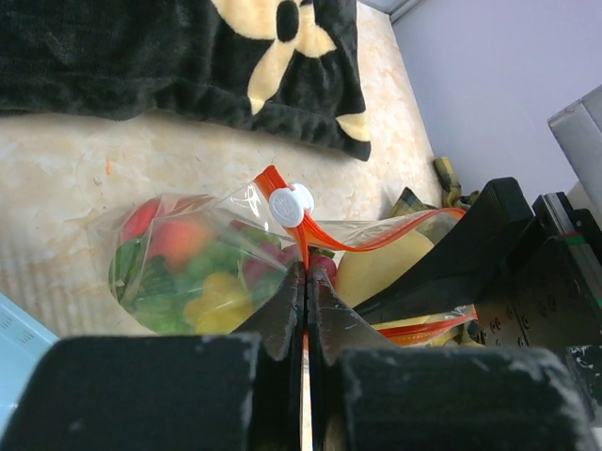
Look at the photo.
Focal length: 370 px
depth at the spot at (x=112, y=85):
0.277m
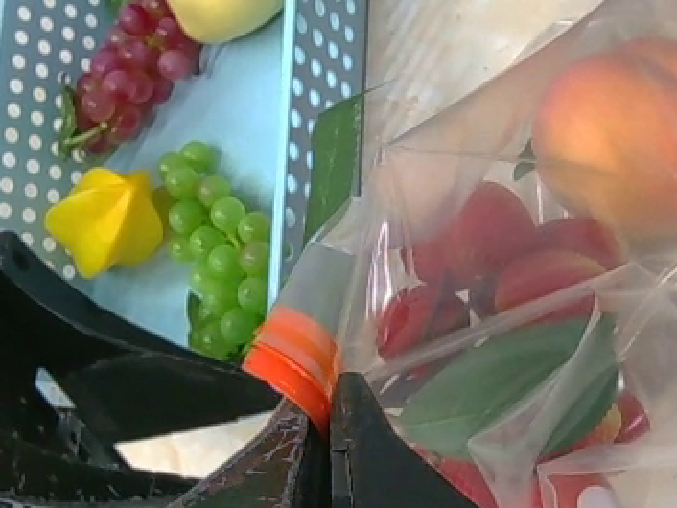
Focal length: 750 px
depth at the spot at (x=227, y=313):
0.385m
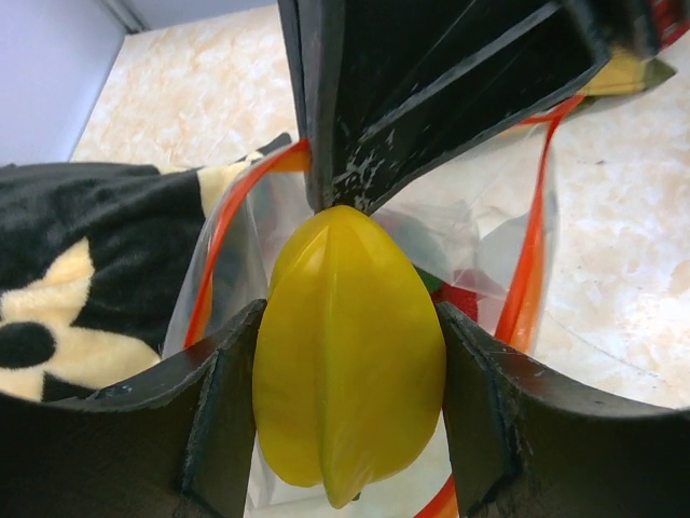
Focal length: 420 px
depth at the spot at (x=383, y=445):
0.121m
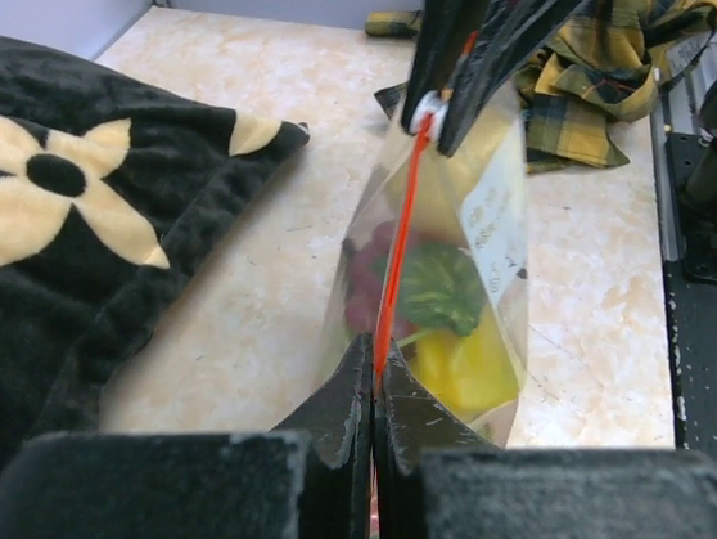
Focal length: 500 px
depth at the spot at (x=139, y=53):
0.696m
